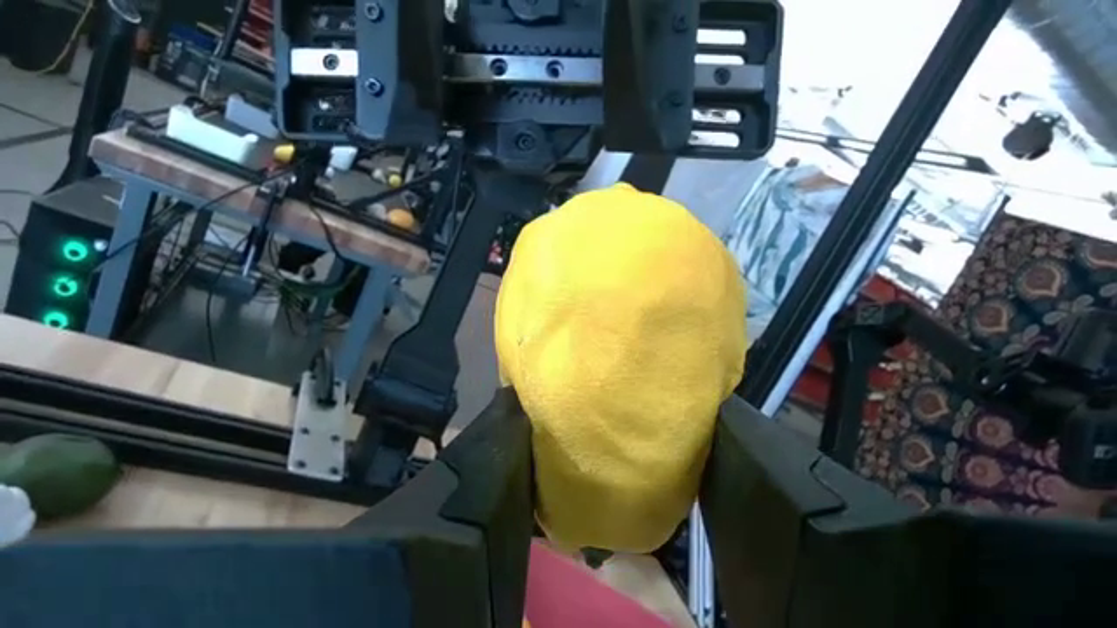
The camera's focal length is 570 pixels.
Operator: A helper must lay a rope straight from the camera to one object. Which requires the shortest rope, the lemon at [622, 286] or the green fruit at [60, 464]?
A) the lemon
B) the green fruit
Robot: A
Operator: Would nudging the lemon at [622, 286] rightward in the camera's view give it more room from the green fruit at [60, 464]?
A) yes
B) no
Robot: A
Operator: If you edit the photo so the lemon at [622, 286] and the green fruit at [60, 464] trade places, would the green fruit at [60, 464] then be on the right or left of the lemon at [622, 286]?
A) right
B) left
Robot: A
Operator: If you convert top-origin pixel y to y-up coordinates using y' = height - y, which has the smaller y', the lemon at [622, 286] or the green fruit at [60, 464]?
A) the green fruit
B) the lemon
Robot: A
